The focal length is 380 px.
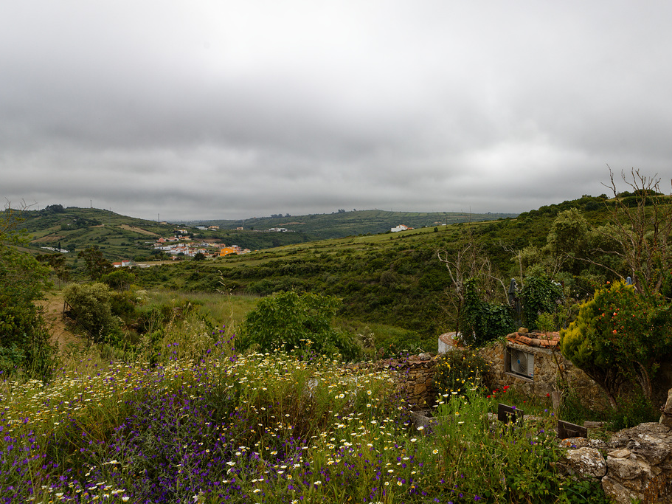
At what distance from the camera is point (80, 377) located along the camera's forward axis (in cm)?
433

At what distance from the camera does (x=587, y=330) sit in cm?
499

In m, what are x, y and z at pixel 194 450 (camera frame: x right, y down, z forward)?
(-1.12, 1.56, 2.94)

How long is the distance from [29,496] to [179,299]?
44.2 ft

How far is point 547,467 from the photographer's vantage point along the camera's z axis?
298 centimetres

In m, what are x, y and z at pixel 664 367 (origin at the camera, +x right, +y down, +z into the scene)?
(3.98, 1.41, 4.70)

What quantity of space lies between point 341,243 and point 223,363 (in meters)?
52.7

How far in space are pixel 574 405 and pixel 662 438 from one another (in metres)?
3.08

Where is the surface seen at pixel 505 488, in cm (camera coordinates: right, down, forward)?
(117, 164, 265)

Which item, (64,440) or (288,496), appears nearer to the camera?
(288,496)

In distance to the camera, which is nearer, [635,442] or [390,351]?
[635,442]

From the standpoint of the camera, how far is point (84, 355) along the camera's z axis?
21.7 feet

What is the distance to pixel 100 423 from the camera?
10.3 ft

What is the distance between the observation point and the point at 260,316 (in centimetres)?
846

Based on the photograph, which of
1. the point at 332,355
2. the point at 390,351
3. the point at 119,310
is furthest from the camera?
the point at 119,310

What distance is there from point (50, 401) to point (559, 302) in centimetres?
1171

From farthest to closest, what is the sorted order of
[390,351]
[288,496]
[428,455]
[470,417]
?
[390,351] → [470,417] → [428,455] → [288,496]

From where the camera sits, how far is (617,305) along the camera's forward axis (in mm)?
4760

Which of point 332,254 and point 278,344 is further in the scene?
point 332,254

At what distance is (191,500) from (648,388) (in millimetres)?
5060

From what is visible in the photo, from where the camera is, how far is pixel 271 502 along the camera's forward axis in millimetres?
2402

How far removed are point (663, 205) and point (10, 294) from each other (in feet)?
51.7

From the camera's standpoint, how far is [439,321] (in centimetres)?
2021
